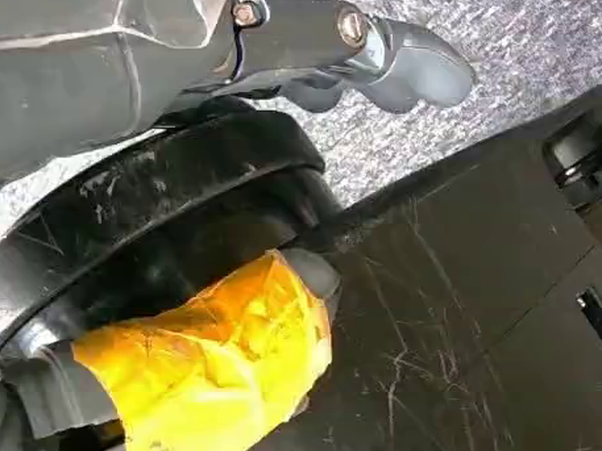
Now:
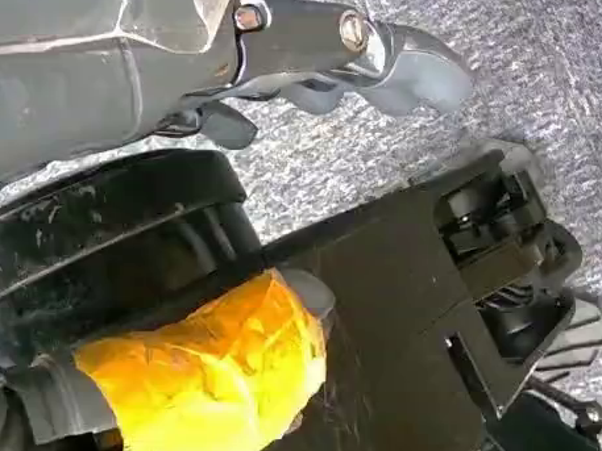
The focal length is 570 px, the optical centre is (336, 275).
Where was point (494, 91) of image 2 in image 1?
[576, 54]
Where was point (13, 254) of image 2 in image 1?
[74, 234]
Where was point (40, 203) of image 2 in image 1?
[97, 175]
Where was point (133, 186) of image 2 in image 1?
[197, 148]
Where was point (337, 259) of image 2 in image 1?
[435, 215]
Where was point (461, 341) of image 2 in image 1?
[597, 299]
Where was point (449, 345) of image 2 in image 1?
[583, 304]
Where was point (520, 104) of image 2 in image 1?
out of view
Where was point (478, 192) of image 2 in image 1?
[585, 138]
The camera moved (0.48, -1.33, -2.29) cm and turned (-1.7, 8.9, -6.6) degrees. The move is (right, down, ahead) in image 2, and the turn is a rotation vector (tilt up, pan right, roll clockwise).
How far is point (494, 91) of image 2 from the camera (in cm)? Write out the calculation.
Match in image 1: (576, 54)
Lens distortion: small
With the camera's turn undone = (576, 54) rotated by (1.7, -8.9, 6.6) degrees = (503, 70)
Shift in y = 70 - 91 = -21 px
Pixels from centre = 70 - 275 = -205 px
Depth = (focal length · move down - pixels from centre · move ahead) / shift = (570 · (-1.33) - (-205) · (-2.29)) / (-21) = (-758.1 - 469.45) / (-21) = -1227.55 / (-21) = 58.5 cm
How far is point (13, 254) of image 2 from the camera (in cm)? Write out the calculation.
Match in image 1: (74, 234)
Lens distortion: small
With the camera's turn undone = (74, 234) rotated by (1.7, -8.9, 6.6) degrees = (-35, 174)
Shift in y = 174 - 254 = -80 px
Pixels from centre = 174 - 275 = -101 px
Depth = (focal length · move down - pixels from centre · move ahead) / shift = (570 · (-1.33) - (-101) · (-2.29)) / (-80) = (-758.1 - 231.29) / (-80) = -989.39 / (-80) = 12.4 cm
